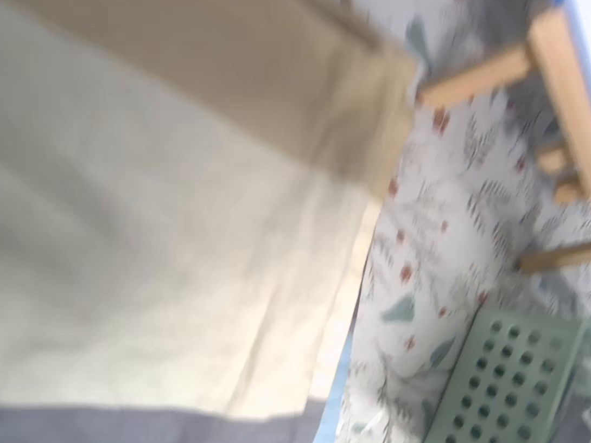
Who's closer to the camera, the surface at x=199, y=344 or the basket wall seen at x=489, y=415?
Between the surface at x=199, y=344 and the basket wall seen at x=489, y=415, the one more in the foreground is the surface at x=199, y=344.

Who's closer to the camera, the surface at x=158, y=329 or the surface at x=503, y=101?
Between the surface at x=158, y=329 and the surface at x=503, y=101, the one more in the foreground is the surface at x=158, y=329.

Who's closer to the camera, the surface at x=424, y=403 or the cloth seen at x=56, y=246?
Between the surface at x=424, y=403 and the cloth seen at x=56, y=246, the one more in the foreground is the cloth seen at x=56, y=246.

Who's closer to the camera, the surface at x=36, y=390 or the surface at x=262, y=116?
Between the surface at x=36, y=390 and the surface at x=262, y=116, the one more in the foreground is the surface at x=36, y=390.

